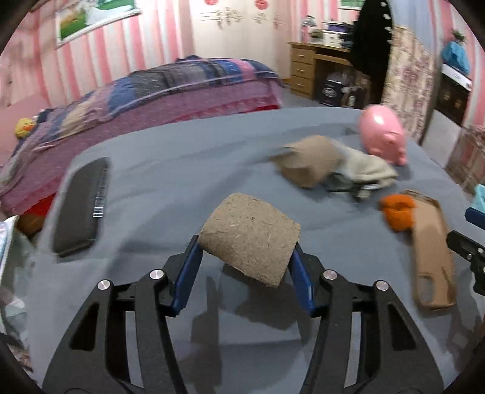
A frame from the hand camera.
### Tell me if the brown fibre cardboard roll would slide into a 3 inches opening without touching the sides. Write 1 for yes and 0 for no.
1

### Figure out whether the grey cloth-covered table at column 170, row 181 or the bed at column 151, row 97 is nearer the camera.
grey cloth-covered table

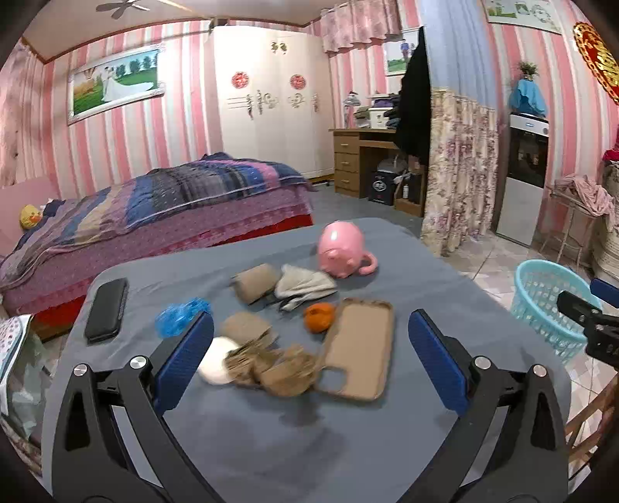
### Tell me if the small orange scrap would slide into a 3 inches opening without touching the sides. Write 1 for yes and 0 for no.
1

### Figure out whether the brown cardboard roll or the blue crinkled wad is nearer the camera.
blue crinkled wad

